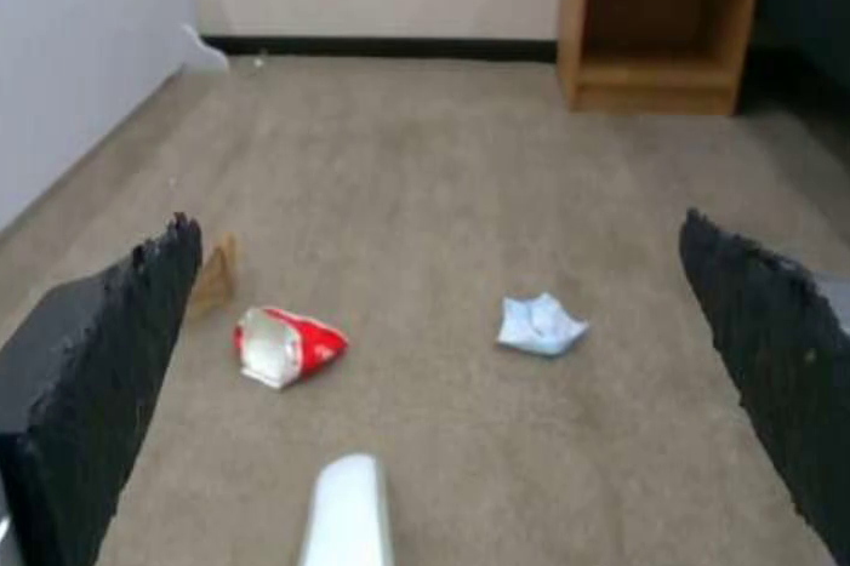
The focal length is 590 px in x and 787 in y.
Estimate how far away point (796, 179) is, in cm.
121.1
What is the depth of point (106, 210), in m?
1.182
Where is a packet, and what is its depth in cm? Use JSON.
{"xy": [286, 346], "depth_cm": 82.2}
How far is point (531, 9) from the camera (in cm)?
171.2
